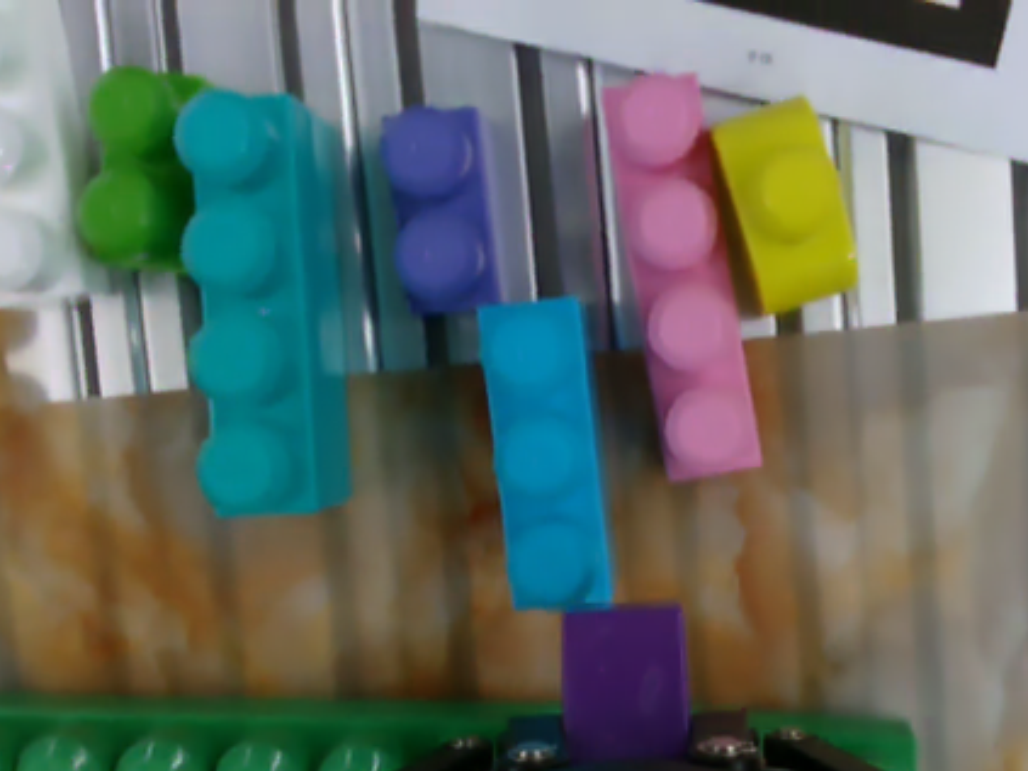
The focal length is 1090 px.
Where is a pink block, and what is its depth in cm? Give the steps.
Pixel: (659, 144)
Edge pixels: (648, 76), (714, 471)
Size in the image = √((714 - 648)² + (471 - 76)²) = 400 px
Real size ≈ 12.0 cm
Distance from the camera = focal length · real size / size in the image = 1090 · 12.0 / 400 = 32.7 cm
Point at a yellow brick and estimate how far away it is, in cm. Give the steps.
Pixel: (778, 171)
Edge pixels: (762, 110), (811, 300)
Size in the image = √((811 - 762)² + (300 - 110)²) = 196 px
Real size ≈ 5.9 cm
Distance from the camera = focal length · real size / size in the image = 1090 · 5.9 / 196 = 32.8 cm
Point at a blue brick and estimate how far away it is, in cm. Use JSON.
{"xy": [253, 147], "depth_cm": 31.7}
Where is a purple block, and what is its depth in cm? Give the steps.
Pixel: (433, 137)
Edge pixels: (397, 215), (488, 204)
Size in the image = √((488 - 397)² + (215 - 204)²) = 92 px
Real size ≈ 2.9 cm
Distance from the camera = focal length · real size / size in the image = 1090 · 2.9 / 92 = 34.4 cm
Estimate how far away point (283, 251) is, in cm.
33.2
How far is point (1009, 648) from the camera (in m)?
0.376
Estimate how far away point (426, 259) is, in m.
0.332
